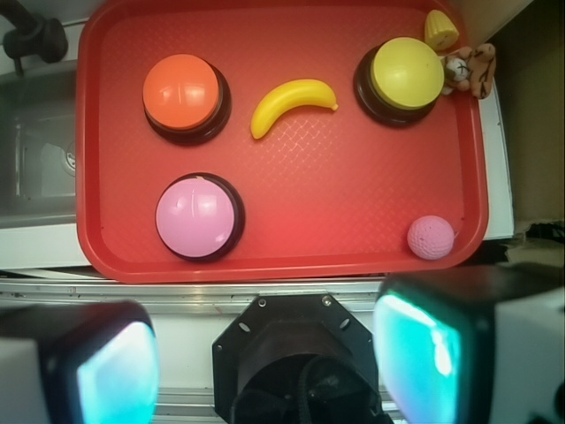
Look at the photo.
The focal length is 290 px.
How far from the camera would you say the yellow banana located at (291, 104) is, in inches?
11.0 in
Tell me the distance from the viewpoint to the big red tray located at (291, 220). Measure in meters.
0.289 m
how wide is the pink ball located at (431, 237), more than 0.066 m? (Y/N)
N
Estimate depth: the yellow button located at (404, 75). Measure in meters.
0.256 m
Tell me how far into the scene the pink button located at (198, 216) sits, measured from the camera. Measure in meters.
0.253 m
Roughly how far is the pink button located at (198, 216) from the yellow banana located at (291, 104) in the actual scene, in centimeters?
13.9 cm
